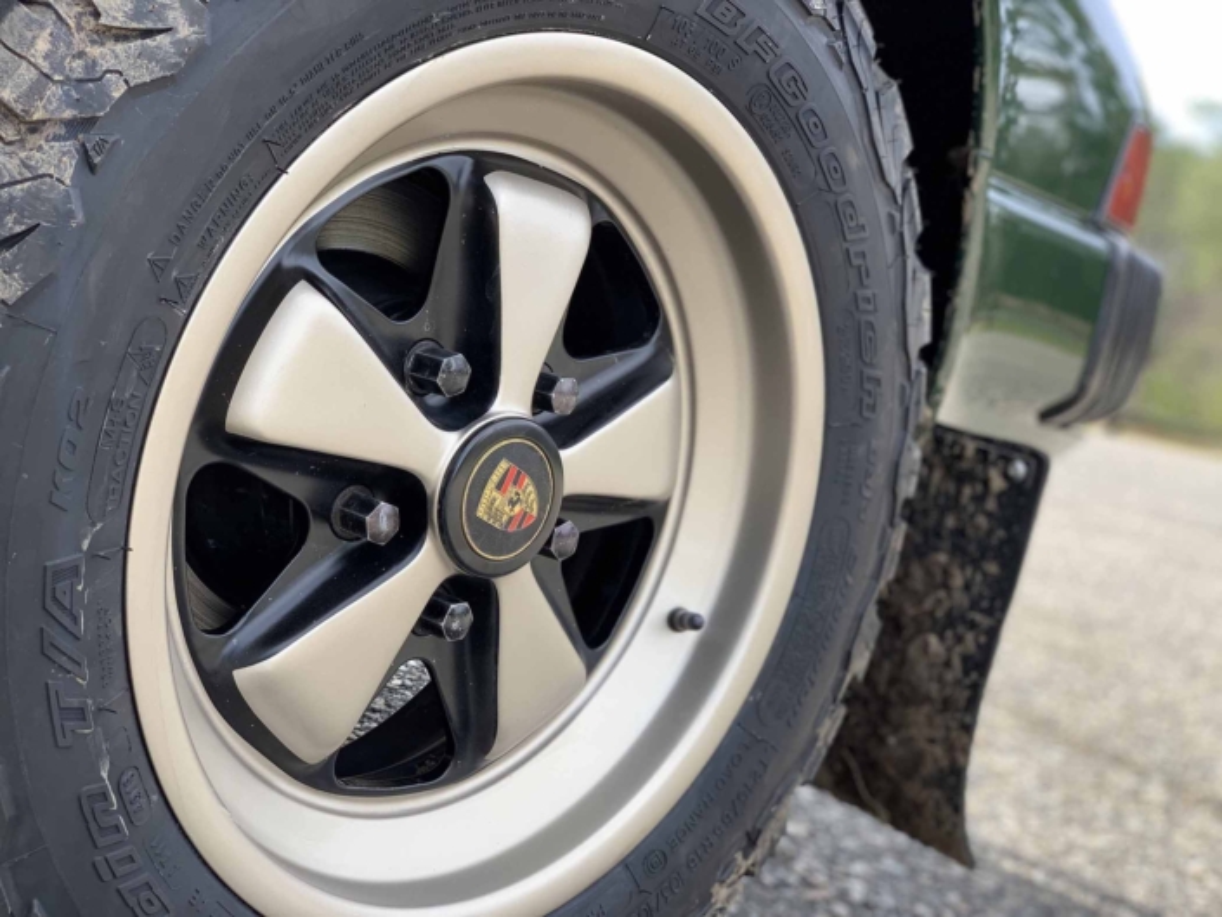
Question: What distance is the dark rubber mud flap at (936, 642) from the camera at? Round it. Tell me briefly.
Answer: 1.19m or so.

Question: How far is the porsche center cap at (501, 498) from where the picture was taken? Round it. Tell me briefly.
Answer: Depth: 0.86m.

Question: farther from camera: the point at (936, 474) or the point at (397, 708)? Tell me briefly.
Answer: Probably the point at (936, 474).

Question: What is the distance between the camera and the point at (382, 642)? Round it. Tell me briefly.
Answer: 0.85m.

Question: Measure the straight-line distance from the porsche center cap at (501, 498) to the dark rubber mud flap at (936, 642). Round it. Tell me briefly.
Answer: Just about 0.43m.

